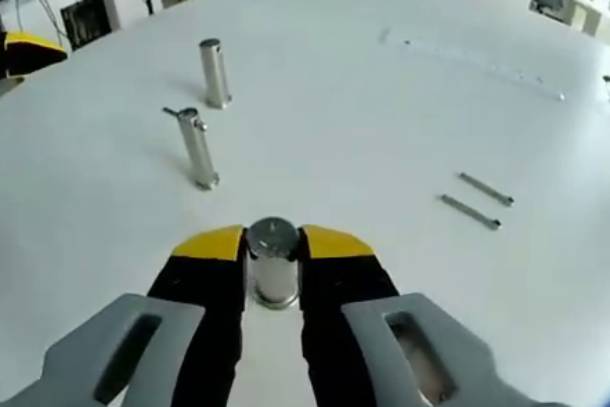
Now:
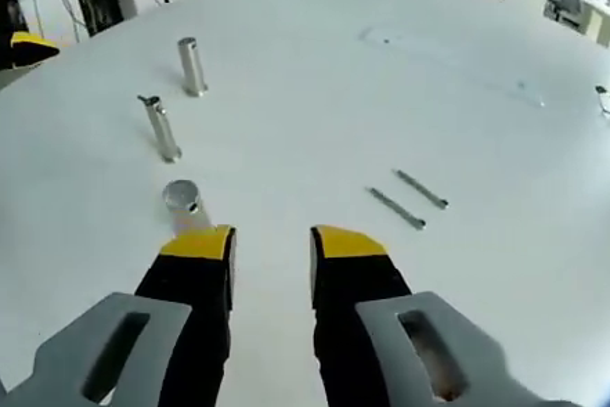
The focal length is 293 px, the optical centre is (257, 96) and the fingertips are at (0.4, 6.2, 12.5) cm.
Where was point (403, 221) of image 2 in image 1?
[478, 223]
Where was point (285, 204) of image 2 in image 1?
[347, 218]
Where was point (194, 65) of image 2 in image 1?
[217, 72]
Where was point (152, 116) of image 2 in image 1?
[187, 133]
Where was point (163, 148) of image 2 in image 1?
[198, 173]
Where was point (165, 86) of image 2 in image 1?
[184, 98]
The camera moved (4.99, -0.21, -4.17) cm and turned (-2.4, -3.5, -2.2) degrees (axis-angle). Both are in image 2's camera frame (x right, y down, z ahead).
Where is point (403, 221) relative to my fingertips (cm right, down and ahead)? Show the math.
In image 1: (478, 223)
Lens distortion: too large to triangulate
Estimated depth ~ 17.9 cm
Right of the camera ~ 10.5 cm
Down from the camera ~ 9.0 cm
Offset = (right, down, depth) - fingertips = (10.5, 9.0, 17.9) - (0.4, 6.2, 12.5) = (10.1, 2.8, 5.4) cm
If I closed now, would that point be between the fingertips? no
